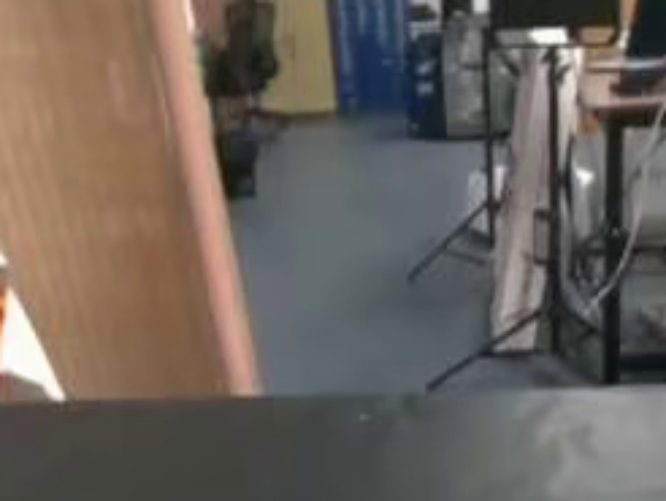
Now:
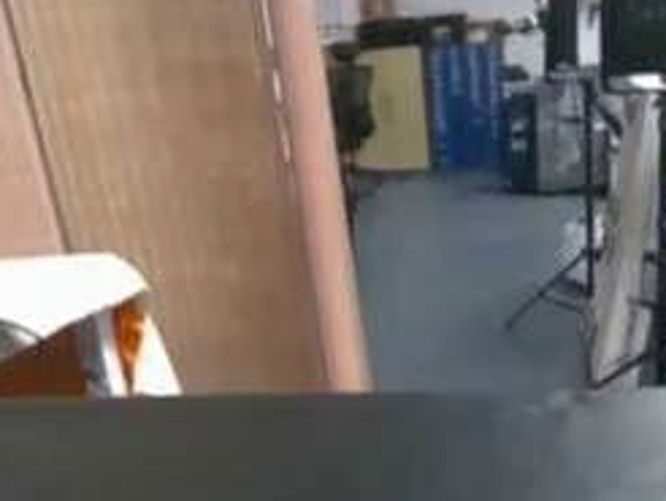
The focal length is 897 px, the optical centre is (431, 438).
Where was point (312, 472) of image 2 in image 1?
[120, 495]
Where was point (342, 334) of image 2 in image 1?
[223, 301]
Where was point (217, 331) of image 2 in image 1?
[98, 296]
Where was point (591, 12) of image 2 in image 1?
out of view
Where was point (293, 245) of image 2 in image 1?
[175, 205]
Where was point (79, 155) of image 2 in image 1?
out of view
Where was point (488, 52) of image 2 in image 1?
out of view
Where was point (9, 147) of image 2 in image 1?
out of view
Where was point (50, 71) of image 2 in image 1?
out of view
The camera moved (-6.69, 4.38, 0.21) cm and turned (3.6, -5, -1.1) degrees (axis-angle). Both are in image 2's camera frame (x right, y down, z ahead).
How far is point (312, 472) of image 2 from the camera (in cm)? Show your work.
In image 1: (120, 495)
Lens distortion: small
Without the rotation = (120, 495) rotated by (-3.6, 5, 1.1) degrees = (202, 545)
Shift in x = 202 - 312 = -110 px
Pixels from centre = 202 - 431 = -229 px
Depth = (focal length * move right - pixels from centre * move ahead) / shift = (897 * (-6.69) - (-229) * 0.21) / (-110) = (-6000.93 - (-48.09)) / (-110) = -5952.84 / (-110) = 54.1 cm
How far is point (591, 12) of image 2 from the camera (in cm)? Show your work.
In image 1: out of view, so can't triangulate
Depth by eye ≈ 284.8 cm
